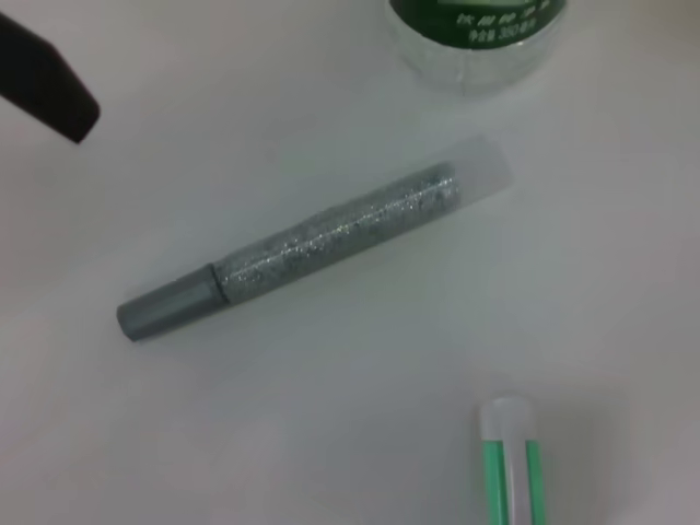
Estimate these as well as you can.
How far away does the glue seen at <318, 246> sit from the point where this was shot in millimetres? 204 millimetres
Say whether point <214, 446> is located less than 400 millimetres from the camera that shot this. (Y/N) Y
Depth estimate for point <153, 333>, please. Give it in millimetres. 203 millimetres
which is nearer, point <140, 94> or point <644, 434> Point <644, 434>
